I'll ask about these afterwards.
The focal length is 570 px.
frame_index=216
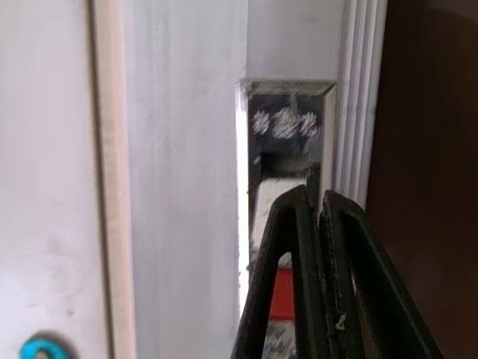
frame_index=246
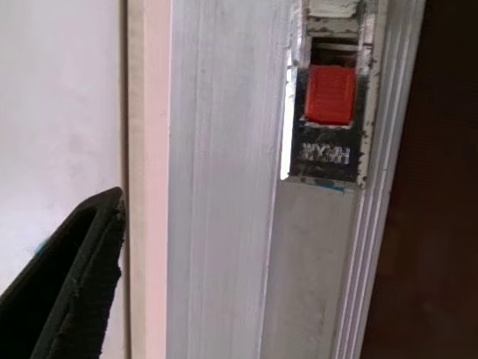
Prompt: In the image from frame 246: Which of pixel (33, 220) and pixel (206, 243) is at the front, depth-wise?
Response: Pixel (206, 243)

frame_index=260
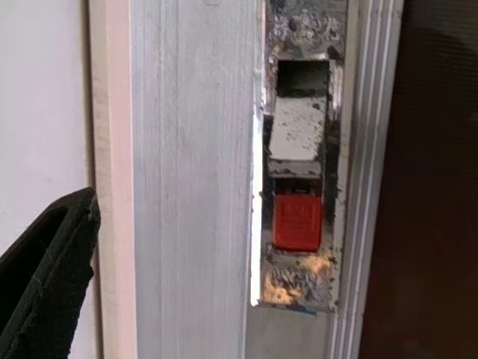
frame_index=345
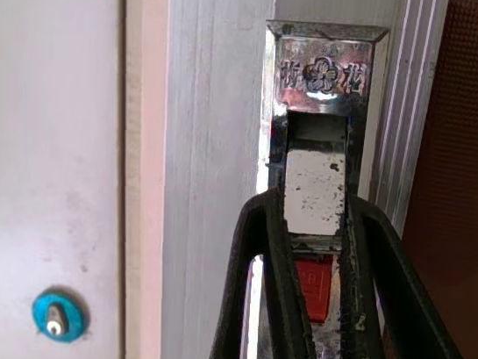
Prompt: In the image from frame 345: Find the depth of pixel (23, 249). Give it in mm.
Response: 517 mm

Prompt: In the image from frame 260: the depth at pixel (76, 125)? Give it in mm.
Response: 444 mm

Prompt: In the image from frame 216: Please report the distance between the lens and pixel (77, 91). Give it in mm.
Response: 448 mm

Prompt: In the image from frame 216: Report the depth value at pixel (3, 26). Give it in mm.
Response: 449 mm

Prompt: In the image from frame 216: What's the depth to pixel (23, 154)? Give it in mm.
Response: 470 mm

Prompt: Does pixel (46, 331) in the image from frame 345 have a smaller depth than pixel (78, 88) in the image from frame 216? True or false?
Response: False

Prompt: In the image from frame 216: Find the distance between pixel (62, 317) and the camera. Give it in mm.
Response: 498 mm

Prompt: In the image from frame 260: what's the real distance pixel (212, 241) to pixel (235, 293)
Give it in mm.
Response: 18 mm

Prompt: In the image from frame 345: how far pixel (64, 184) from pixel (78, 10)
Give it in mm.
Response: 142 mm

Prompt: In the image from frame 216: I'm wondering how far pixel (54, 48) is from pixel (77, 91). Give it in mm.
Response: 36 mm

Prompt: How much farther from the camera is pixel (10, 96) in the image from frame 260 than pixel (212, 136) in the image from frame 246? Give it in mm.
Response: 265 mm

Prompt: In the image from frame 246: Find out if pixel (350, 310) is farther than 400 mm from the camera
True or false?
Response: False

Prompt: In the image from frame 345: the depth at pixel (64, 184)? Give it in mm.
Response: 490 mm

